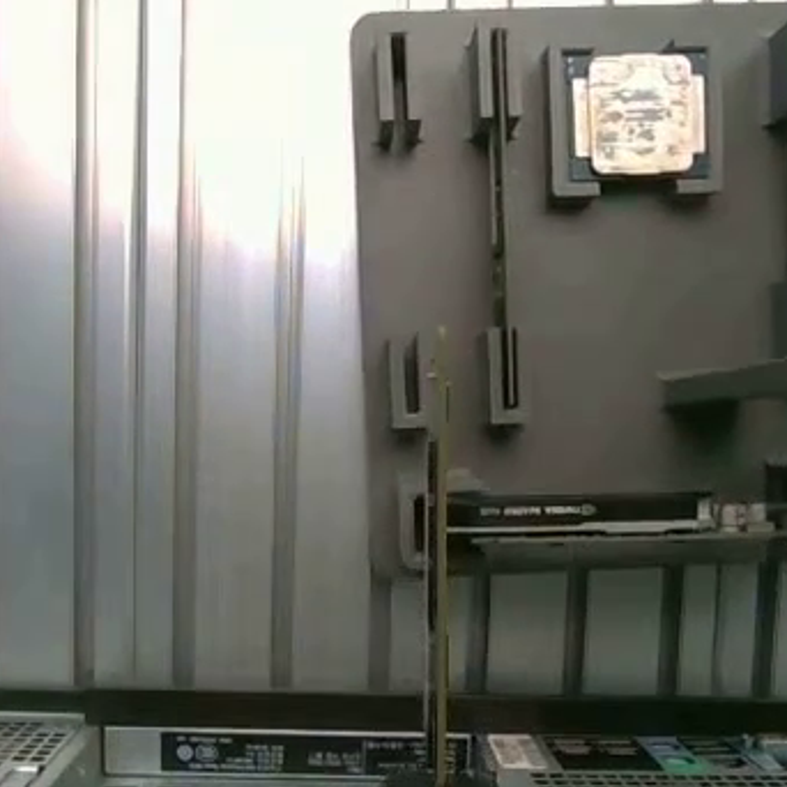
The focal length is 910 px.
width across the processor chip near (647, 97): 4.3 cm.
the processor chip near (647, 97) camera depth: 33.2 cm.
